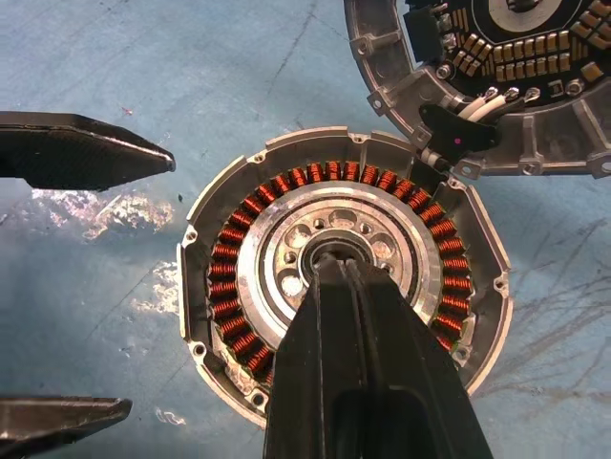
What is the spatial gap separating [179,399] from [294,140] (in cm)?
9.8

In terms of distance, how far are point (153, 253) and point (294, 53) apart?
12.5cm

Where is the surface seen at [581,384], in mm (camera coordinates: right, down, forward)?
(94, 51, 125)

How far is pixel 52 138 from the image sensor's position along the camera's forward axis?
11.3 centimetres

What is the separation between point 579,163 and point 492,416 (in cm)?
8.4

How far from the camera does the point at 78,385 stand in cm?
13.5

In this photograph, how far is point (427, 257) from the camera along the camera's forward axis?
0.113m

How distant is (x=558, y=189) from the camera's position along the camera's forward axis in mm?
154

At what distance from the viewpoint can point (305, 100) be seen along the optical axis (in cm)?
18.4

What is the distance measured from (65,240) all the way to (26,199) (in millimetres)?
32

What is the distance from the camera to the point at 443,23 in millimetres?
97

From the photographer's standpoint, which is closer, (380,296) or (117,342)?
(380,296)

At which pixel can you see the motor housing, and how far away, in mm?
(196, 288), 112 mm

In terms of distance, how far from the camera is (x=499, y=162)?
0.106 metres

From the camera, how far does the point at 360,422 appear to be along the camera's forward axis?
5.8cm

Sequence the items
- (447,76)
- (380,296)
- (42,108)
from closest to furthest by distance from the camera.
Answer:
(380,296), (447,76), (42,108)

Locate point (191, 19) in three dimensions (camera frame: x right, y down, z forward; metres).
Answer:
(-0.061, -0.119, 0.210)

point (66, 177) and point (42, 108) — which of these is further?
point (42, 108)
